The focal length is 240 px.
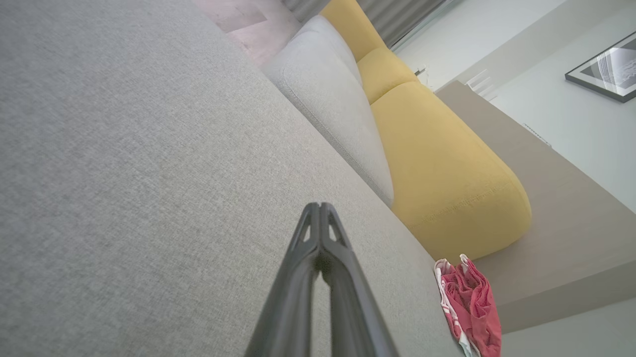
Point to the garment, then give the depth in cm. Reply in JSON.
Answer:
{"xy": [472, 308], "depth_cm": 43.1}

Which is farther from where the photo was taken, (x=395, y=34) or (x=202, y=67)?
(x=395, y=34)

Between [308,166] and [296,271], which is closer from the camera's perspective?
[296,271]

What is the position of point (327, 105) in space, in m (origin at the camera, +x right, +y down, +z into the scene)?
(0.027, -0.230, 0.666)

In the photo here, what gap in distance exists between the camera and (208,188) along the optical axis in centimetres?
18.9

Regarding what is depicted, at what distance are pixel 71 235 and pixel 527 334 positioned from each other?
1230 millimetres

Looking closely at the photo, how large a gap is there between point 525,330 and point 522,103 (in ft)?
4.519

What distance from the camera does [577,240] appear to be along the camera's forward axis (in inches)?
27.56

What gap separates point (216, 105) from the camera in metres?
0.248

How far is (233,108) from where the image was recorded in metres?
0.268

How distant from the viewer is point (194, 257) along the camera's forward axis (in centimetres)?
15.8

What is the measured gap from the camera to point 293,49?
2.833 ft

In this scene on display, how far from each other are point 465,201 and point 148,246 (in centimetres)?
78.8

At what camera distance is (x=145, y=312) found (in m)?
0.127

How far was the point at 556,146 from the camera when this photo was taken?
1.191 metres

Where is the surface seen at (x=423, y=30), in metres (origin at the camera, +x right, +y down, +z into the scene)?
(1.268, -1.912, 2.860)

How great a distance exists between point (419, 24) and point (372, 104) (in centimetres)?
236.7
